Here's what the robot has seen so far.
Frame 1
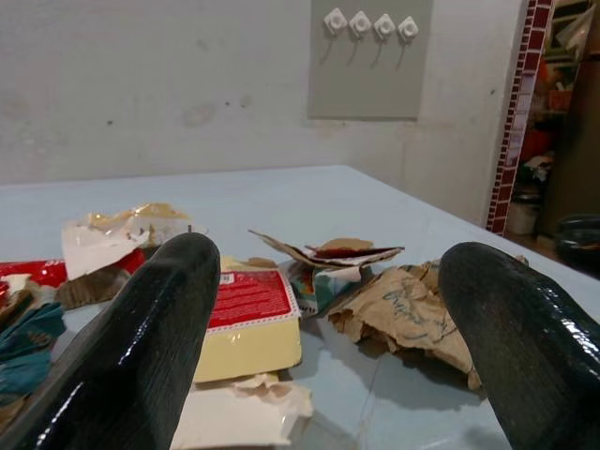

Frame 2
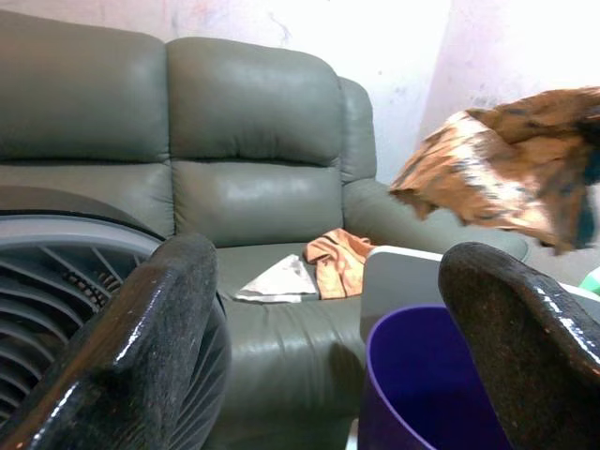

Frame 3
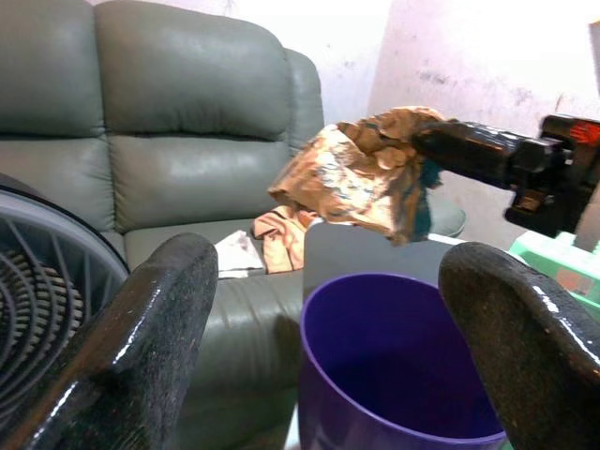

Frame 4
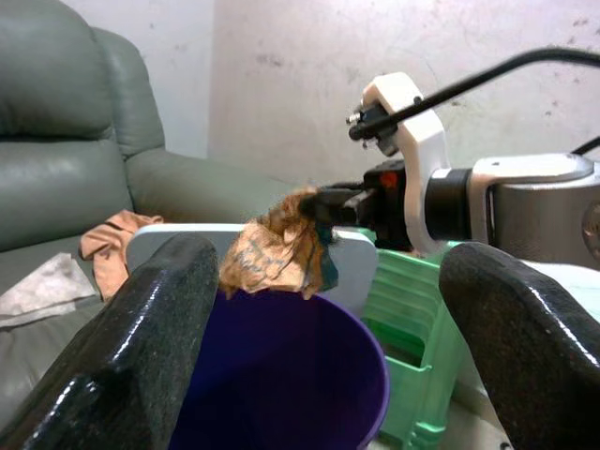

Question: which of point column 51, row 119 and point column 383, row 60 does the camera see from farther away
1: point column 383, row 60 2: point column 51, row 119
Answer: 1

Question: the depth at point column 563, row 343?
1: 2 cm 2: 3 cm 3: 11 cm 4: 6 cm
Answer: 4

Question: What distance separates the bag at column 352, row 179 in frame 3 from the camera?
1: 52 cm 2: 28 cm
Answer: 2

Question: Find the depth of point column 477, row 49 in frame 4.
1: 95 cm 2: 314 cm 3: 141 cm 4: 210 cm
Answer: 1

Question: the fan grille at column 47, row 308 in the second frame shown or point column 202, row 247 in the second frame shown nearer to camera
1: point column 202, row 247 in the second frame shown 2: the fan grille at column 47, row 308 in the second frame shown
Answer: 1

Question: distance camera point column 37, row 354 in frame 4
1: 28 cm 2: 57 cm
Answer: 2

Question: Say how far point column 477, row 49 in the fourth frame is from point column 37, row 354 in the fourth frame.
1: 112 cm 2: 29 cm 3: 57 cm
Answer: 1

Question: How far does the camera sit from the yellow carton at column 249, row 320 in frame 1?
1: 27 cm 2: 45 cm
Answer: 1

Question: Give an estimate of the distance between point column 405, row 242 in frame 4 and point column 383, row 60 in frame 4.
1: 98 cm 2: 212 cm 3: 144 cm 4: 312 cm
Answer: 1

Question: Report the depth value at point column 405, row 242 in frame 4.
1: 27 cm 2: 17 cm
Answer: 1

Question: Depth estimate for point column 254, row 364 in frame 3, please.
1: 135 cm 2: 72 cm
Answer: 2

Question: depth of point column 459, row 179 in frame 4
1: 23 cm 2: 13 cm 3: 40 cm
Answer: 1

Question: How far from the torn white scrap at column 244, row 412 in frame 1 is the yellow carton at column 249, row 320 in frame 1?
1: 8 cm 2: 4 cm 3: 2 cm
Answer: 1

